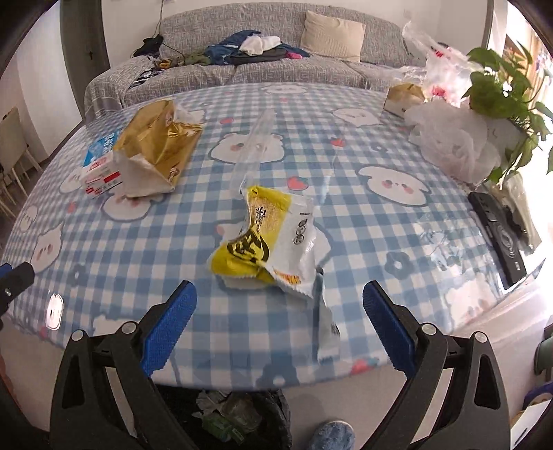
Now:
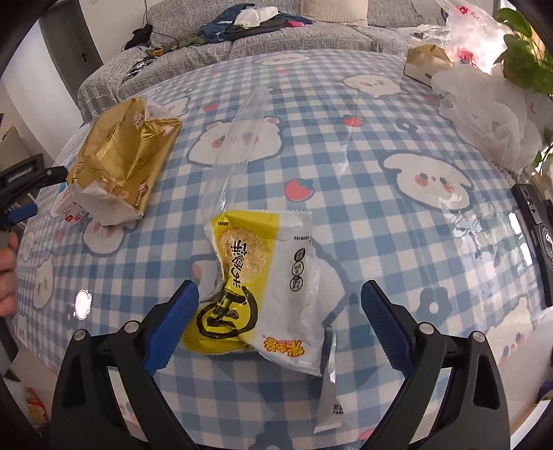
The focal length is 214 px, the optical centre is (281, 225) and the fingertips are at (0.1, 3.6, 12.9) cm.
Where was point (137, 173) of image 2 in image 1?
[165, 161]
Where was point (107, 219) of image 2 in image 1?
[137, 191]
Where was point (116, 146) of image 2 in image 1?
[152, 134]
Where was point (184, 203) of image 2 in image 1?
[208, 186]
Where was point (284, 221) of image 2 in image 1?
[294, 200]
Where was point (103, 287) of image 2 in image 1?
[125, 246]
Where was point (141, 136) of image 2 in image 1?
[168, 134]
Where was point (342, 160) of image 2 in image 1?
[328, 167]
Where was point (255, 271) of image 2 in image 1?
[269, 229]
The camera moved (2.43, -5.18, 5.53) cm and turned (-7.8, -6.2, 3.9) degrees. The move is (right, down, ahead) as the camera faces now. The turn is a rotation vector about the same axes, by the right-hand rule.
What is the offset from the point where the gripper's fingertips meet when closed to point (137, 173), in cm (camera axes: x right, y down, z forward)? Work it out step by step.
Same point in image 1: (165, 161)
Lens distortion: too large to triangulate
Depth by eye ≈ 18.6 cm
Right of the camera ≈ -15.6 cm
Down from the camera ≈ -5.5 cm
Offset = (right, down, depth) − fingertips = (-15.6, -5.5, 18.6) − (0.1, 3.6, 12.9) = (-15.7, -9.1, 5.7) cm
Is that point where the fingertips would close? no
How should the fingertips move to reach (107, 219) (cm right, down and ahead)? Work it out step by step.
Same point in image 1: (137, 191)
Lens distortion: too large to triangulate
Depth by eye ≈ 15.6 cm
Right of the camera ≈ -17.0 cm
Down from the camera ≈ -0.5 cm
Offset = (right, down, depth) − fingertips = (-17.0, -0.5, 15.6) − (0.1, 3.6, 12.9) = (-17.1, -4.1, 2.7) cm
Is that point where the fingertips would close? no
